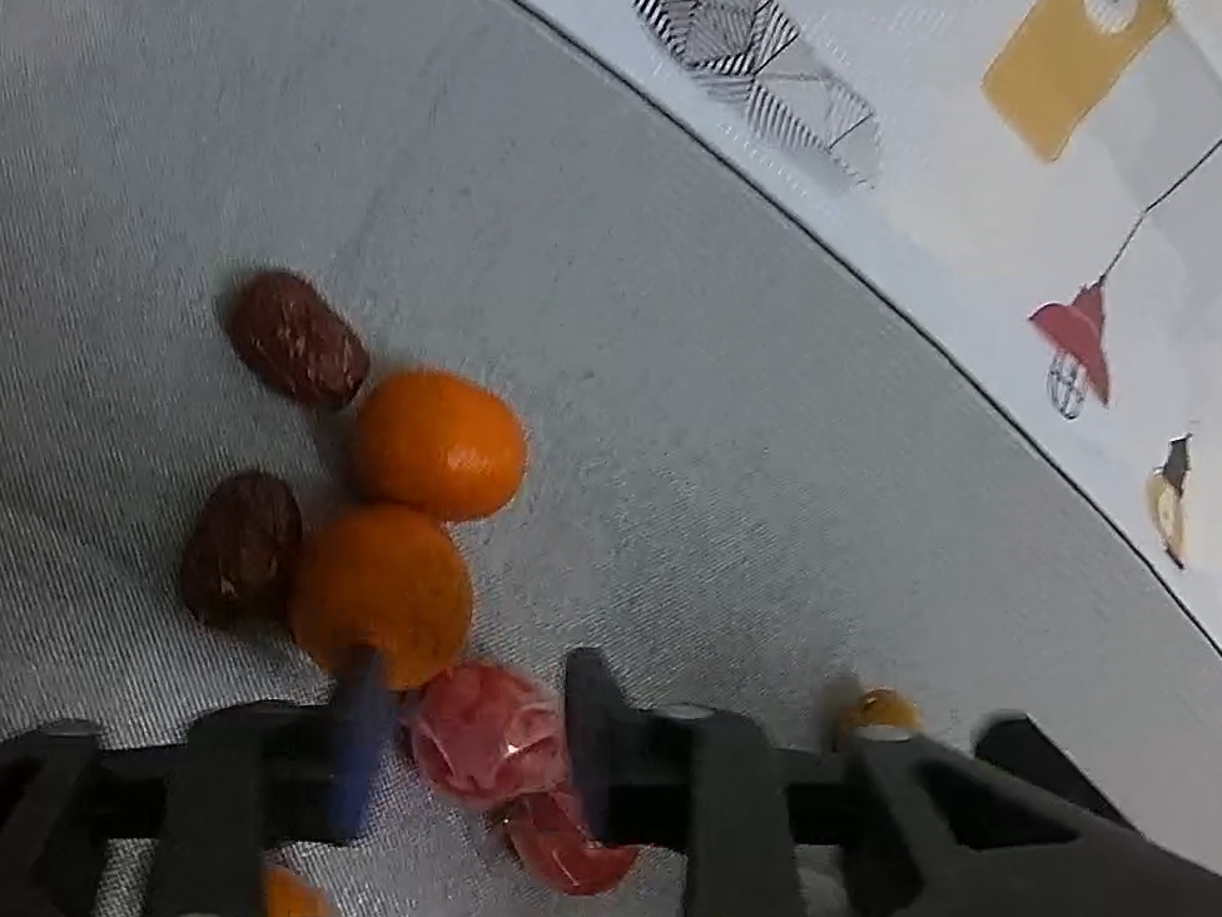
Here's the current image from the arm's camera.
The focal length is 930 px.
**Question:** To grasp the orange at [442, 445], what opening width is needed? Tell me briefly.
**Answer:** 3.8 cm

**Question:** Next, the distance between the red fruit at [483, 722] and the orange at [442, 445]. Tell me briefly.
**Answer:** Close to 5.8 cm.

